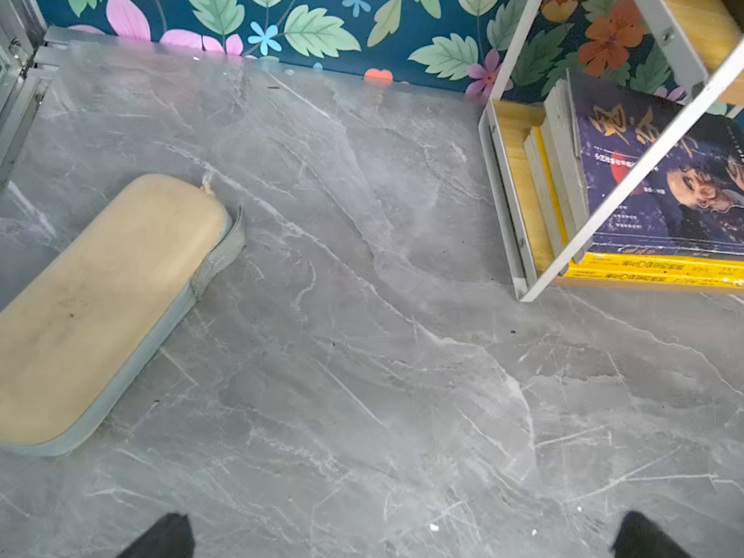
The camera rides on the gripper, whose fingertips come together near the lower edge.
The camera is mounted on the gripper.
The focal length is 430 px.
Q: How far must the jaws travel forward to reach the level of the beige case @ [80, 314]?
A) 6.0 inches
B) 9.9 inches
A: A)
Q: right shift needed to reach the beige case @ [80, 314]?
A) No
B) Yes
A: A)
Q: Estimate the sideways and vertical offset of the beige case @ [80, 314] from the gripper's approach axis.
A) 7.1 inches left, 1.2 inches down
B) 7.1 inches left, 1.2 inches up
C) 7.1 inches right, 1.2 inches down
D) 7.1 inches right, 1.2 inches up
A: A)
